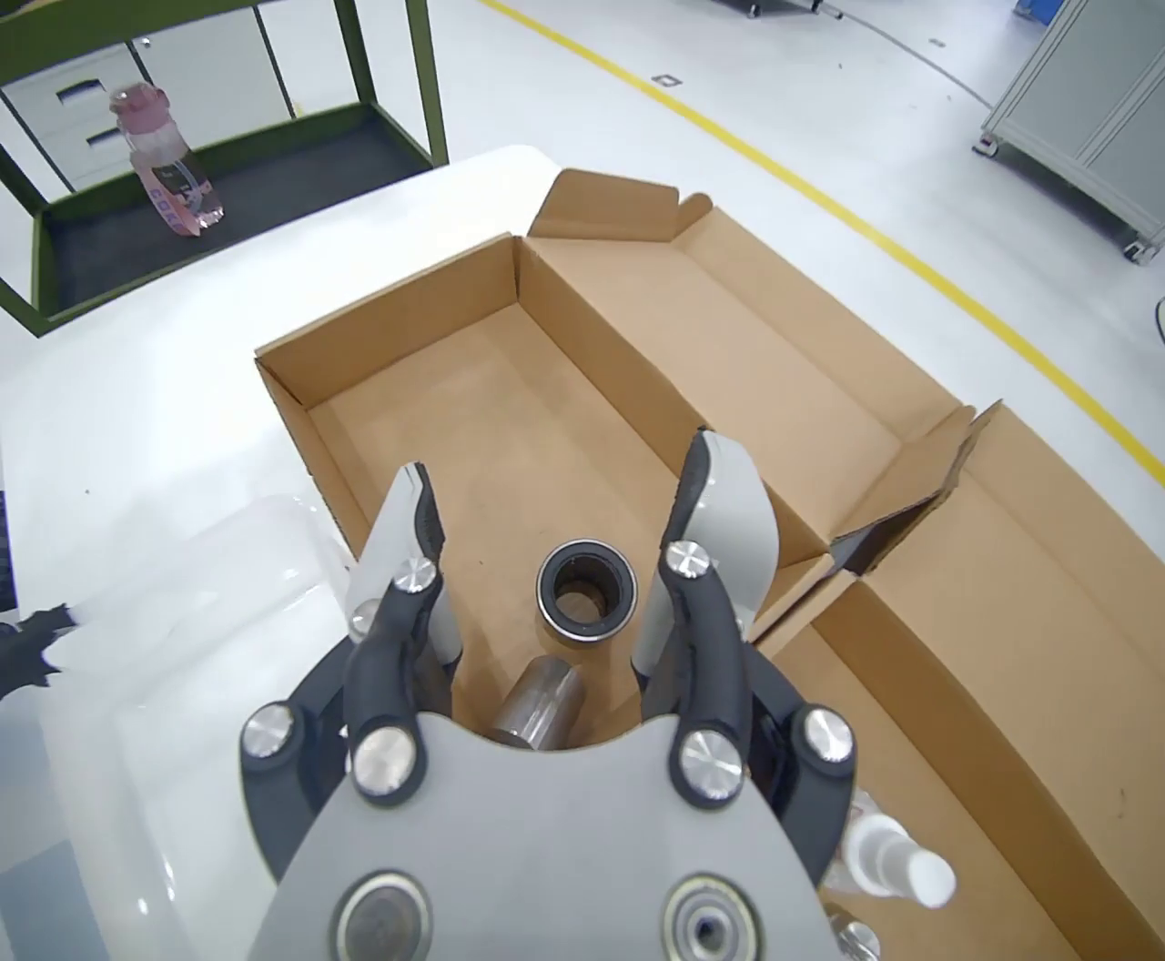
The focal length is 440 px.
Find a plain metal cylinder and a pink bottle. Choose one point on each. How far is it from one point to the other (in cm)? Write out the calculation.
Plain metal cylinder: at (541, 697), depth ≈ 22.2 cm
Pink bottle: at (169, 173), depth ≈ 64.1 cm
Offset across the image ≈ 84.3 cm
Depth offset = 64.1 − 22.2 = 41.9 cm
Total distance = √(offset across the image² + depth offset²) = √(84.3² + 41.9²) = 94.1 cm
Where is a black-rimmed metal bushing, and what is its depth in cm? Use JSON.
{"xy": [583, 591], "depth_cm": 27.0}
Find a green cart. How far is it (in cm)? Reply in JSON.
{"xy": [227, 191], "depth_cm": 76.0}
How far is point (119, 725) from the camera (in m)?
0.24
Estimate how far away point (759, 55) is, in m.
2.11
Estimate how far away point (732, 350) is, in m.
0.34
